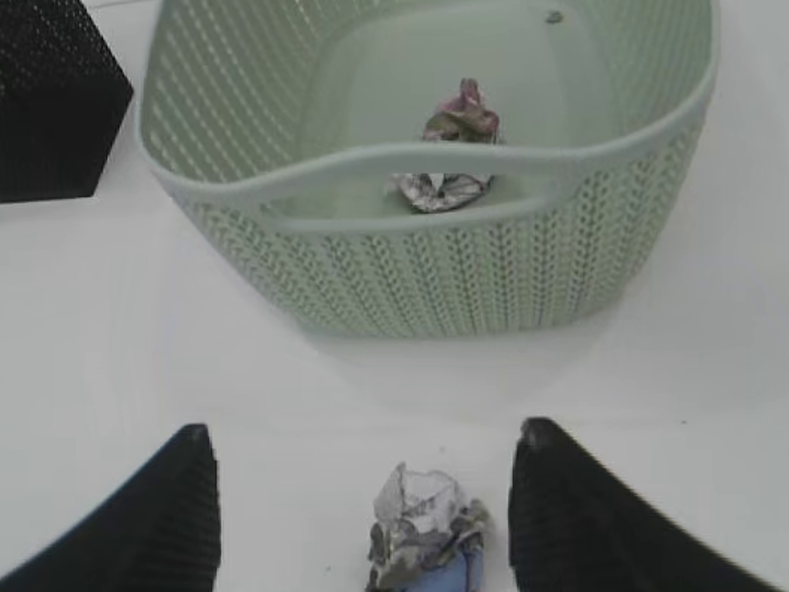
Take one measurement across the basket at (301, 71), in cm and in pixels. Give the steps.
Actual size ≈ 13.8 cm
Edges: (142, 148), (695, 148)
Apparent size = 695 - 142 = 553 px
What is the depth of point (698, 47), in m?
0.181
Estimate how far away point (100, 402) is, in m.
0.265
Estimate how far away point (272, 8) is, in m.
0.302
